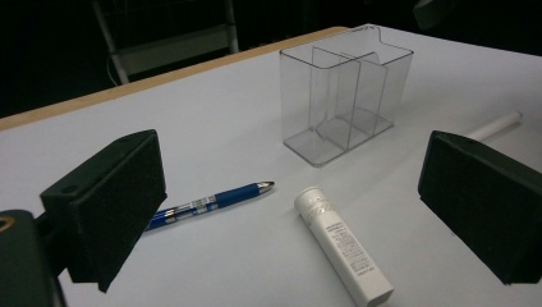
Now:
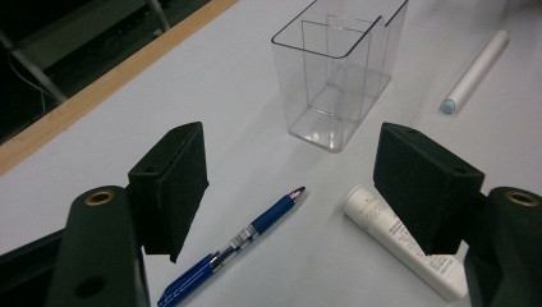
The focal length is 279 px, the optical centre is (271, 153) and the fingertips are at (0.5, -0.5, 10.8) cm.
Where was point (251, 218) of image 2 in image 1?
[217, 191]
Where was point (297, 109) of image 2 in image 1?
[298, 127]
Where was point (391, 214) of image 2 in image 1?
[336, 215]
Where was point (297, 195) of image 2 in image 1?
[265, 186]
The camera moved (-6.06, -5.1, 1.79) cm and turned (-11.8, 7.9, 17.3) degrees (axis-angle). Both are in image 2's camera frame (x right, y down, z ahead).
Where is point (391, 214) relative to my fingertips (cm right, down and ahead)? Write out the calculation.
In image 1: (336, 215)
Lens distortion: small
Without the rotation = (336, 215) rotated by (11.8, -7.9, -17.3) degrees = (302, 141)
Shift in x = 302 − 391 = -89 px
Pixels from centre = 302 − 271 = 31 px
Depth = (focal length × move right − pixels from centre × move ahead) / shift = (279 × (-6.06) − 31 × 1.79) / (-89) = (-1690.74 − 55.49) / (-89) = -1746.23 / (-89) = 19.6 cm
Right of the camera = (x − centre x) × depth / focal length = (391 − 271) × 19.6 / 279 = 8.4 cm
Down from the camera = (y − centre y) × depth / focal length = (214 − 153) × 19.6 / 279 = 4.3 cm
Offset = (right, down, depth) − fingertips = (8.4, 4.3, 19.6) − (0.5, -0.5, 10.8) = (7.9, 4.8, 8.8) cm
Is that point where the fingertips would close? no
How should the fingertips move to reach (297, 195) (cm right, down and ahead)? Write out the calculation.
In image 1: (265, 186)
Lens distortion: small
Without the rotation = (265, 186) rotated by (11.8, -7.9, -17.3) degrees = (228, 135)
Shift in x = 228 − 297 = -69 px
Pixels from centre = 228 − 271 = -43 px
Depth = (focal length × move right − pixels from centre × move ahead) / shift = (279 × (-6.06) − (-43) × 1.79) / (-69) = (-1690.74 − (-76.97)) / (-69) = -1613.77 / (-69) = 23.4 cm
Right of the camera = (x − centre x) × depth / focal length = (297 − 271) × 23.4 / 279 = 2.2 cm
Down from the camera = (y − centre y) × depth / focal length = (195 − 153) × 23.4 / 279 = 3.5 cm
Offset = (right, down, depth) − fingertips = (2.2, 3.5, 23.4) − (0.5, -0.5, 10.8) = (1.7, 4.0, 12.6) cm
Is that point where the fingertips would close? no
